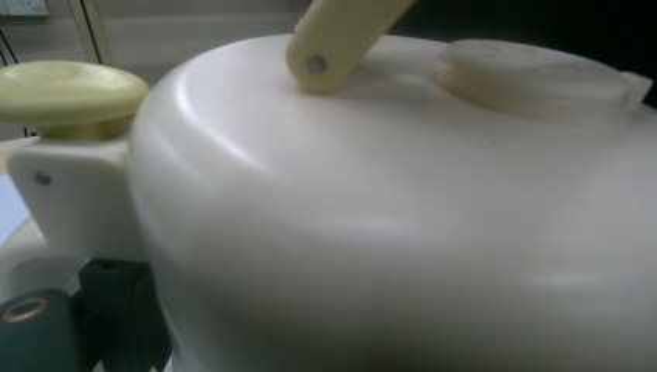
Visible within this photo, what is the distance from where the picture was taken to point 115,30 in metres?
1.117

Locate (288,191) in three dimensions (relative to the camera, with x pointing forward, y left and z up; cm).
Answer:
(3.9, 0.5, -0.1)

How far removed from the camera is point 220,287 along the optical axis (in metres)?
0.038

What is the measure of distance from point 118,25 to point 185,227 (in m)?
1.389

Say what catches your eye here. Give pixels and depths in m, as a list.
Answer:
- cream pot (388,233): 0.037 m

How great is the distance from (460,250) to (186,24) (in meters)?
1.433

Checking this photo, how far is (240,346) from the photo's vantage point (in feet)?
0.129

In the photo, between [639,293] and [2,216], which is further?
[2,216]

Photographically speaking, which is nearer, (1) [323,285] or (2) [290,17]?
(1) [323,285]

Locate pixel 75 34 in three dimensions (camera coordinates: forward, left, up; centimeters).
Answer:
(104.9, 79.8, 47.6)

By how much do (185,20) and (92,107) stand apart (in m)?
1.398

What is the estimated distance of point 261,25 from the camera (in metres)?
1.345

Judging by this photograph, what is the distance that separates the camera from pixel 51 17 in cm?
99.7

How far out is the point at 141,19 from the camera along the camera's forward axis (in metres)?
1.145

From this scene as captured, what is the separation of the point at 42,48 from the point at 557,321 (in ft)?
4.574

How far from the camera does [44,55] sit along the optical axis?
1023 millimetres

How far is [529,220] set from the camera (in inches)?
1.54

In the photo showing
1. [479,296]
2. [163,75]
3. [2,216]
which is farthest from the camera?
[163,75]
